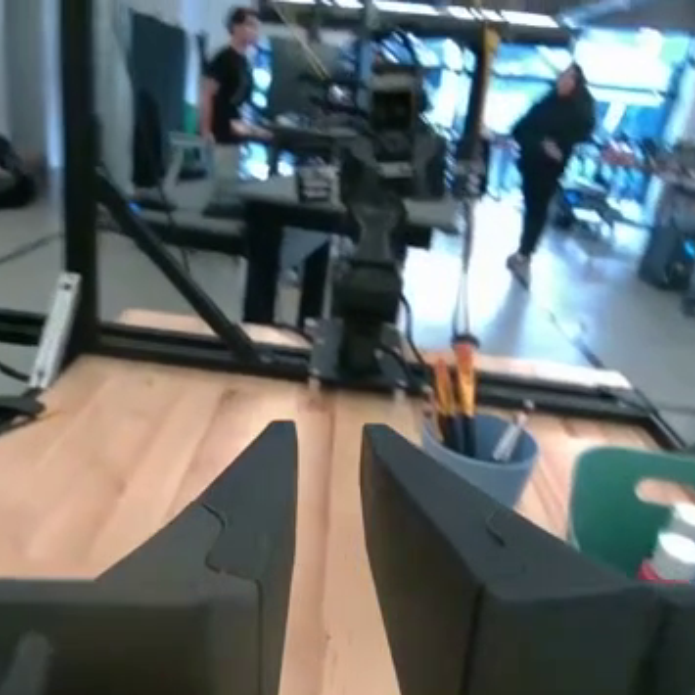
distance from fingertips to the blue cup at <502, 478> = 14.5 inches
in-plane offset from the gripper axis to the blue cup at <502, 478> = 5.7 inches right, 7.0 inches down
